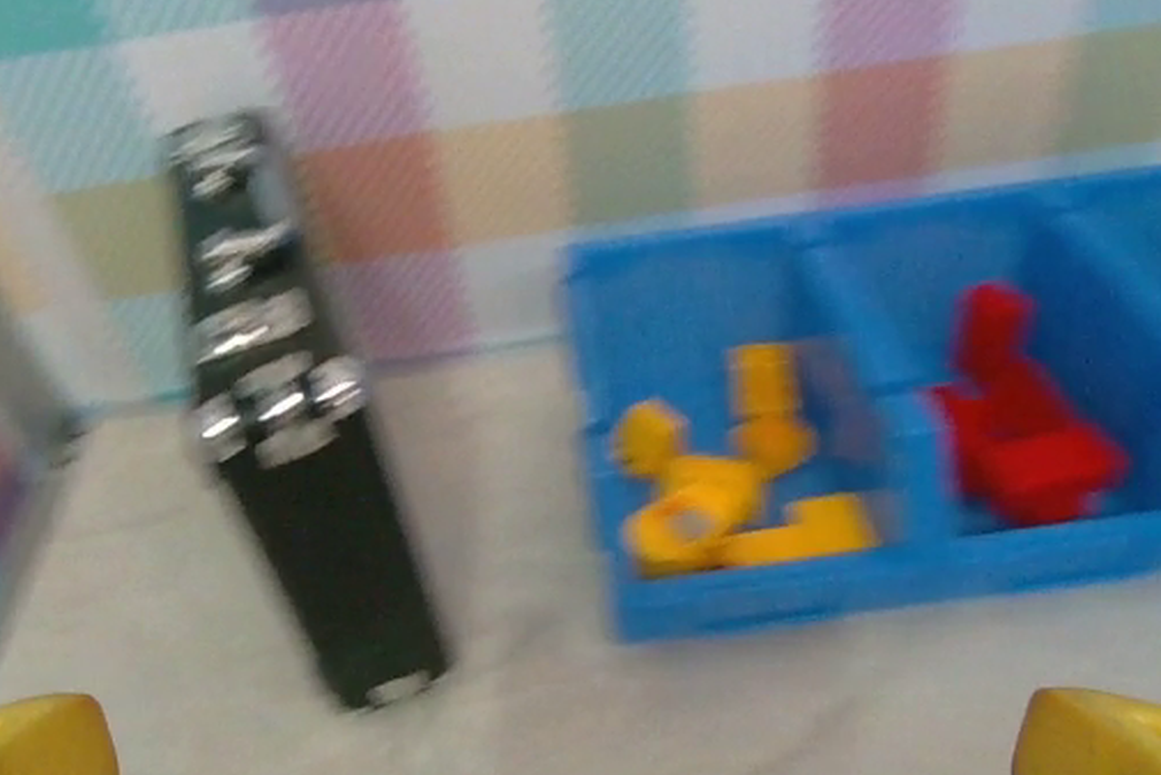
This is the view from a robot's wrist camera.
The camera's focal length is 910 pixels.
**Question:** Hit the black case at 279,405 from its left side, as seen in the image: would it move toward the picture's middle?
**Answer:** Yes.

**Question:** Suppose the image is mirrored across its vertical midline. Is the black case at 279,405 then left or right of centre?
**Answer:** Right.

